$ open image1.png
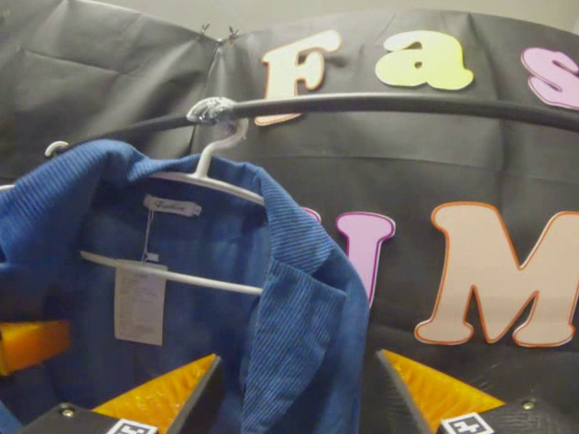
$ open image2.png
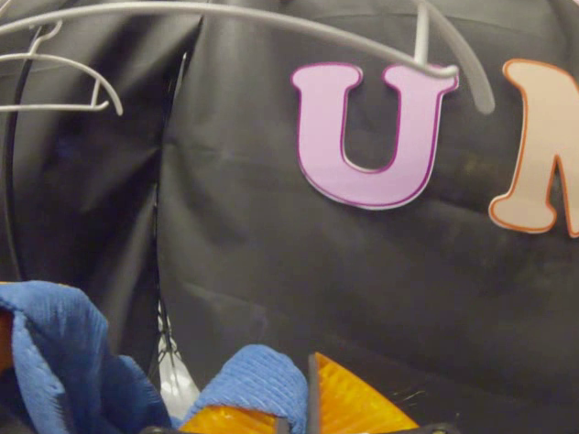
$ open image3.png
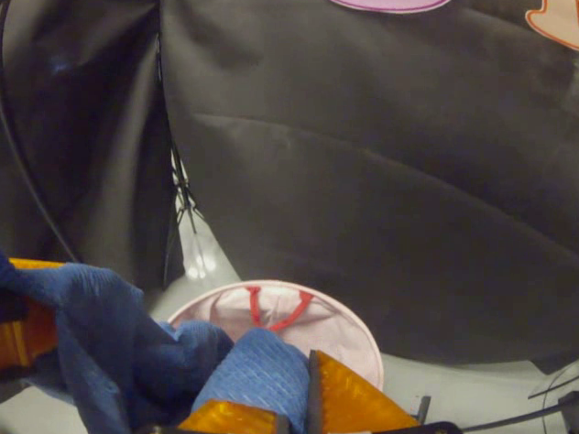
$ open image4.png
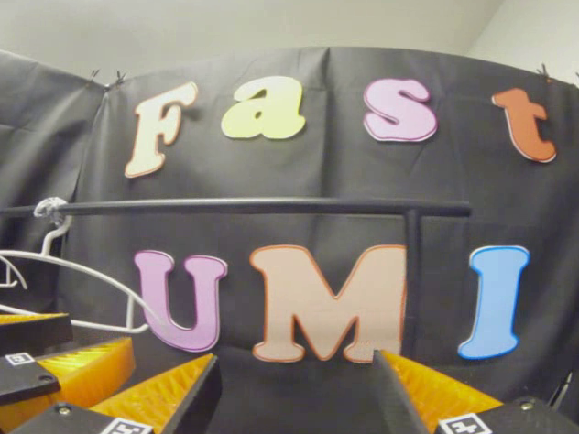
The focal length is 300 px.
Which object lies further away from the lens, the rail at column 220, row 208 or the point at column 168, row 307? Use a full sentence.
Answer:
Seen from the camera, of the rail at column 220, row 208 and the point at column 168, row 307 the further one is the point at column 168, row 307.
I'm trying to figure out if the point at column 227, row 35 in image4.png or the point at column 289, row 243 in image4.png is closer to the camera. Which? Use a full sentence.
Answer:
The point at column 227, row 35 in image4.png and the point at column 289, row 243 in image4.png differ in depth, and the closer of them is the point at column 289, row 243 in image4.png.
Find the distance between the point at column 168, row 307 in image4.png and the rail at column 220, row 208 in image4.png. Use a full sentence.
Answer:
The 3D distance between the point at column 168, row 307 in image4.png and the rail at column 220, row 208 in image4.png comes to 0.56 m.
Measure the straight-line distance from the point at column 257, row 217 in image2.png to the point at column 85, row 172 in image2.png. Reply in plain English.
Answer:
Straight-line distance, the point at column 257, row 217 in image2.png to the point at column 85, row 172 in image2.png: 0.41 m.
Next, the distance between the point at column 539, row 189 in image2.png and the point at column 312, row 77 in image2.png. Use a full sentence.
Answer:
The direct distance between the point at column 539, row 189 in image2.png and the point at column 312, row 77 in image2.png works out to 0.47 m.
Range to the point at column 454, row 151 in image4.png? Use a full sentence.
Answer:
The distance between the lens and the point at column 454, row 151 in image4.png is 0.65 m.
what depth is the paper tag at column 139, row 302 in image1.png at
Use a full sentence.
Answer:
Relative to the camera, the paper tag at column 139, row 302 in image1.png sits at a depth of 0.23 m.
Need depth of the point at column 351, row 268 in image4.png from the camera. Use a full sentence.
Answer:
The point at column 351, row 268 in image4.png sits 0.61 m from the camera.
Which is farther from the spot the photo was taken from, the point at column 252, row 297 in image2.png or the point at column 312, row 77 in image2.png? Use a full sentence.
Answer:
Of the point at column 252, row 297 in image2.png and the point at column 312, row 77 in image2.png, the more distant from the viewpoint is the point at column 252, row 297 in image2.png.
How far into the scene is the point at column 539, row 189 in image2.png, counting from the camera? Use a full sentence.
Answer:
In camera coordinates, the point at column 539, row 189 in image2.png has a depth of 0.33 m.
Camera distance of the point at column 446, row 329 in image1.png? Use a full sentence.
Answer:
The camera is separated from the point at column 446, row 329 in image1.png by 0.47 m.
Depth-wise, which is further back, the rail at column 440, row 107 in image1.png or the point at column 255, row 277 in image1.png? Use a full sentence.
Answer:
Between the rail at column 440, row 107 in image1.png and the point at column 255, row 277 in image1.png, the greater distance from the camera belongs to the point at column 255, row 277 in image1.png.
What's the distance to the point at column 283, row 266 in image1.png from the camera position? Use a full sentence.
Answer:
From the lens, the point at column 283, row 266 in image1.png is about 0.25 m away.
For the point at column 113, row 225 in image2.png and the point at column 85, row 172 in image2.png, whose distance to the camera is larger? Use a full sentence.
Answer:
Of the pair the point at column 113, row 225 in image2.png and the point at column 85, row 172 in image2.png, the one farther out is the point at column 113, row 225 in image2.png.
